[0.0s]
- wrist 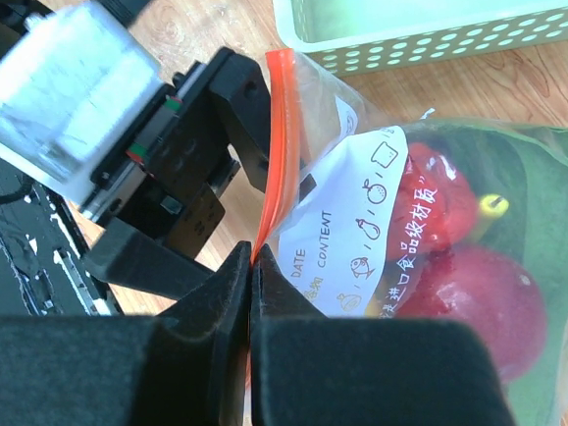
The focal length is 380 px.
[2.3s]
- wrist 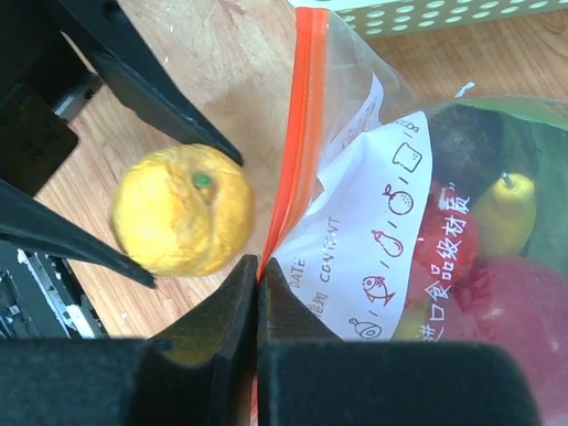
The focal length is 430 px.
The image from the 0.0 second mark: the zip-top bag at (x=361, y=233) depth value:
160 mm
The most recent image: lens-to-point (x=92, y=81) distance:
211 mm
